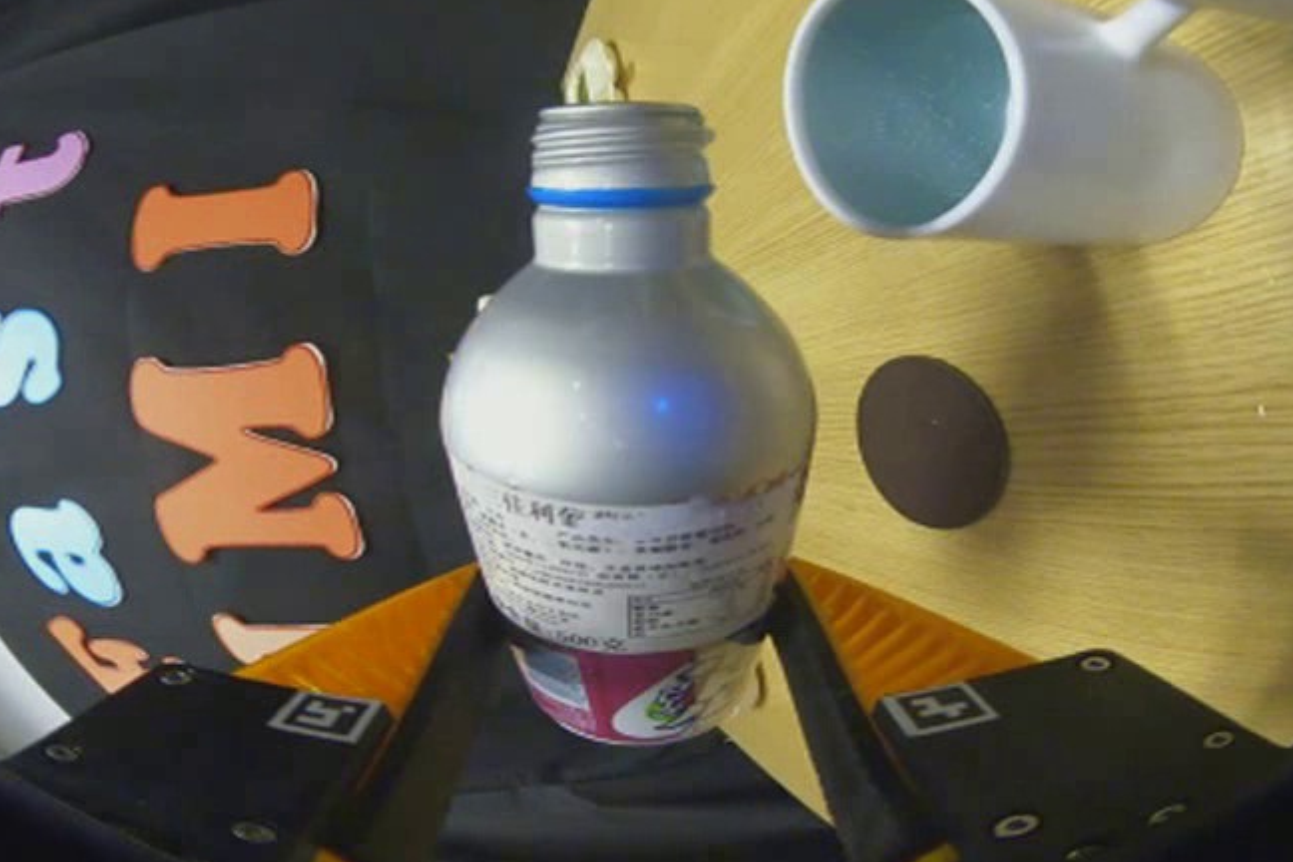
Q: What would you say the width of the bottle is? I need it in m.
A: 0.059 metres
Q: Which is at less depth: the cup located at x=1018, y=160 or the small dark round coaster?
A: the cup
Q: Report the point-to-point distance between the bottle located at x=627, y=420 and the cup located at x=1018, y=160. I need it in m.
A: 0.073 metres
